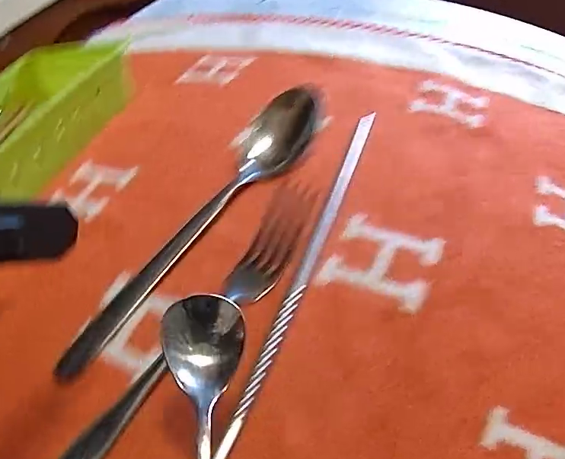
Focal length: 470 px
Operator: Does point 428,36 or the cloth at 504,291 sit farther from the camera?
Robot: point 428,36
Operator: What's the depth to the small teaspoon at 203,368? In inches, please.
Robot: 5.3 inches
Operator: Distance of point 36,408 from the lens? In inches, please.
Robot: 6.6 inches
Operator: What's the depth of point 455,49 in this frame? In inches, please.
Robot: 14.0 inches
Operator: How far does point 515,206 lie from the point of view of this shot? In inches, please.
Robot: 8.9 inches
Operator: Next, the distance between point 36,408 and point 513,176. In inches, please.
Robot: 10.6 inches
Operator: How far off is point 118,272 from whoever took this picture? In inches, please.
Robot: 8.5 inches
